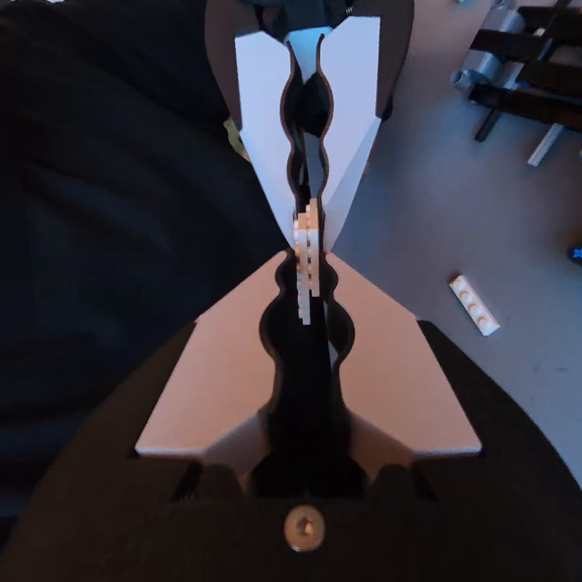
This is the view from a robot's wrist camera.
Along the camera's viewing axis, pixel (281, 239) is 34.6 cm out.
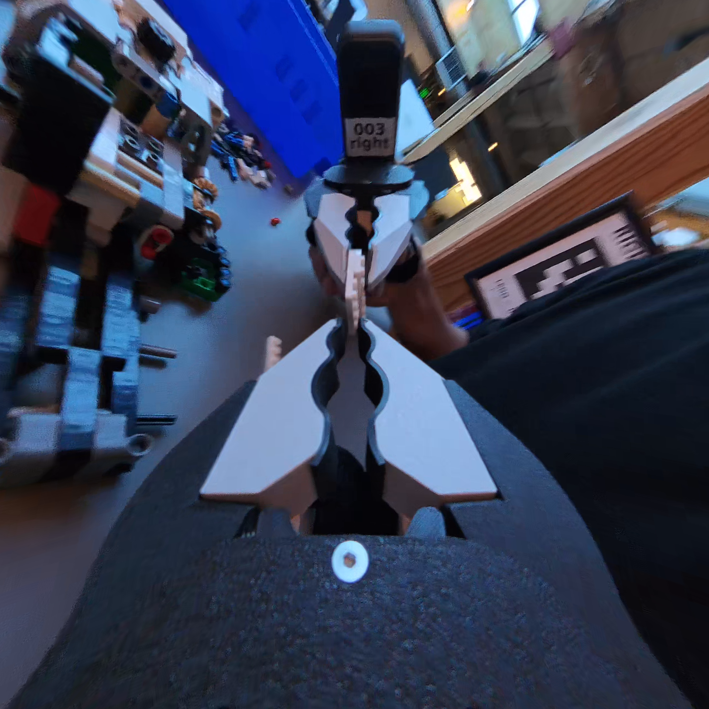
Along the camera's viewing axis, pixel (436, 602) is 4.5 cm out.
